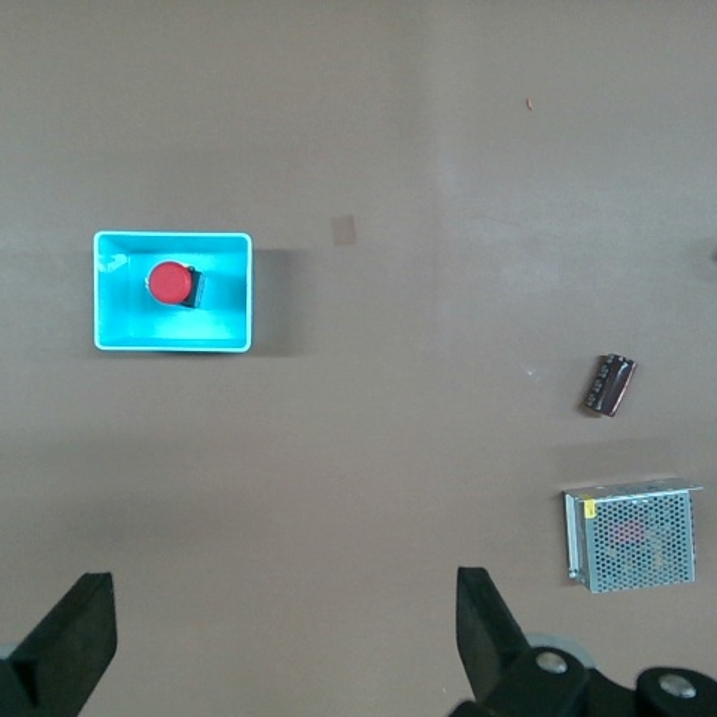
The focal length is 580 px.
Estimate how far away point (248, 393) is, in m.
0.60
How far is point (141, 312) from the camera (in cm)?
59.8
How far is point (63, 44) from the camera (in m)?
0.58
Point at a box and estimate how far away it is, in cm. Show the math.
Position in the image: (172, 341)
Edges: (94, 292), (251, 292)
Apparent size = 251 − 94 = 157 px
Real size ≈ 15.1 cm
Distance from the camera = focal length × real size / apparent size = 580 × 15.1 / 157 = 55.8 cm
